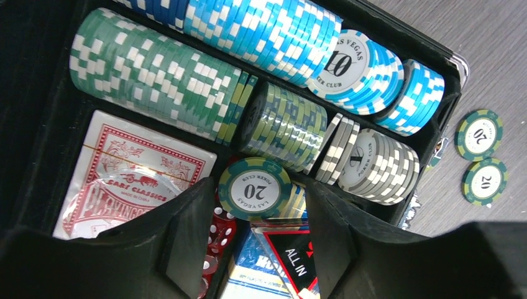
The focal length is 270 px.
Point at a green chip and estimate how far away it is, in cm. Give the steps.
Position in the image: (480, 129)
Edge pixels: (479, 110), (479, 160)
Size in the image = 160 - 110 = 50 px
Actual size ≈ 3.9 cm
Depth = focal length · actual size / size in the image = 270 · 3.9 / 50 = 21.1 cm
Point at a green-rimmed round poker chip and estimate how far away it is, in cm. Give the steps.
Position in the image: (255, 185)
Edge pixels: (219, 199), (289, 178)
Size in the image = √((289 - 219)² + (199 - 178)²) = 73 px
Actual size ≈ 3.9 cm
Depth = focal length · actual size / size in the image = 270 · 3.9 / 73 = 14.4 cm
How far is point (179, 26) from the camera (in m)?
0.12
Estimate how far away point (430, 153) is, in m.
0.15
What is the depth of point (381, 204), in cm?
16.3
